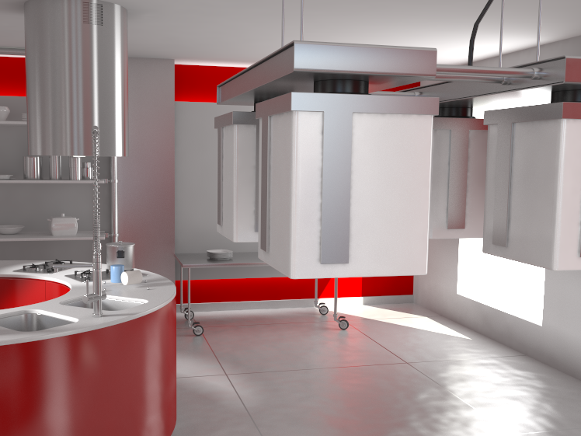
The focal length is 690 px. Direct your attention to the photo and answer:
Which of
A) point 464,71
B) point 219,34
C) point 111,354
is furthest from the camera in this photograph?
point 219,34

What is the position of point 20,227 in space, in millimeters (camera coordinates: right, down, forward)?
(-2476, 85, 6250)

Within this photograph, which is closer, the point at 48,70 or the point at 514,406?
the point at 48,70

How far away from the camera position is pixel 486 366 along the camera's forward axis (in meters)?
5.60

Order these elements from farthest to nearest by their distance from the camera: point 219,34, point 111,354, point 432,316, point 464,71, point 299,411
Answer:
point 432,316
point 219,34
point 299,411
point 111,354
point 464,71

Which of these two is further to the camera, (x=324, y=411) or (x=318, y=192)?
(x=324, y=411)

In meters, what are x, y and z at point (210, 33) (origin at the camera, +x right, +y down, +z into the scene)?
(-0.62, -1.42, 5.33)

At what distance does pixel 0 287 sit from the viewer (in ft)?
14.6

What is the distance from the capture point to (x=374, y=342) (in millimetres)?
6263

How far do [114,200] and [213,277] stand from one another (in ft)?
4.37

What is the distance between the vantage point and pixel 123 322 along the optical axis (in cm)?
328

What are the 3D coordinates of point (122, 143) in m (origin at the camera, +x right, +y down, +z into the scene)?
(-1.09, -0.48, 4.44)

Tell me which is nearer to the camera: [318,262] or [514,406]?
[318,262]

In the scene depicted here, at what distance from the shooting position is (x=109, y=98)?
431cm

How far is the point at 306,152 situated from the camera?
0.45 m

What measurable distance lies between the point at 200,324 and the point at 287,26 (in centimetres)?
315

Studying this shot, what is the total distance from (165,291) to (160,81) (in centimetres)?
332

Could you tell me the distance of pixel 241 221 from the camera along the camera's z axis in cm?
65

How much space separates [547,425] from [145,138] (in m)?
4.37

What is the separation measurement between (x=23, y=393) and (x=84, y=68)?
2109mm

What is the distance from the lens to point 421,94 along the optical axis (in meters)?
0.71

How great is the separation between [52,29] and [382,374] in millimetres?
3397

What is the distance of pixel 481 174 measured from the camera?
710 millimetres
